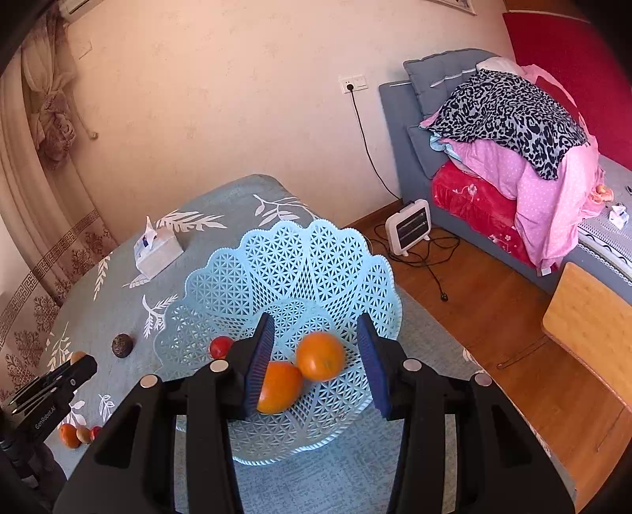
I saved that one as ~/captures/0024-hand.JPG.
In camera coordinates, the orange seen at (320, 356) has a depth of 15.4 centimetres.
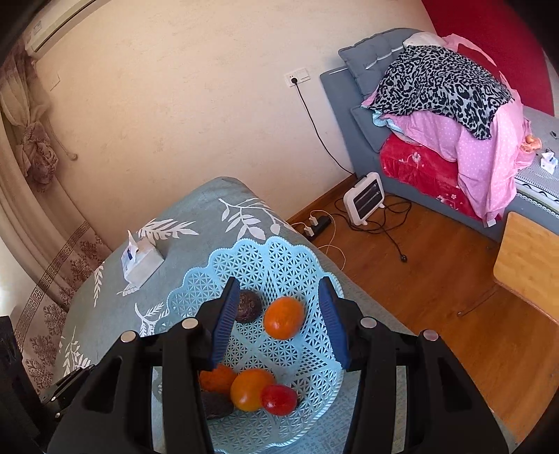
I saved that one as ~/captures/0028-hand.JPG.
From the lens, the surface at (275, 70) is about 103.5 centimetres away.
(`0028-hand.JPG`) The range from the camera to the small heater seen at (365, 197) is 120.8 centimetres.
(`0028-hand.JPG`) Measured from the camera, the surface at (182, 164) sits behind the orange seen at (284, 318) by 88.4 centimetres.
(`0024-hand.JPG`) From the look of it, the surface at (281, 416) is 15.1 centimetres from the camera.
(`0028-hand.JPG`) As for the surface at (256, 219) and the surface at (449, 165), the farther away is the surface at (449, 165).
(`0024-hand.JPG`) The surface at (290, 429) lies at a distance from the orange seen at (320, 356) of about 5.6 centimetres.
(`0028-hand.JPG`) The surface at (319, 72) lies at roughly 113.8 centimetres from the camera.
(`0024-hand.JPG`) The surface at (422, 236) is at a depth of 130.8 centimetres.
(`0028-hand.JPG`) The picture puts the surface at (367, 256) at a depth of 108.2 centimetres.
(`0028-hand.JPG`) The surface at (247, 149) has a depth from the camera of 118.5 centimetres.
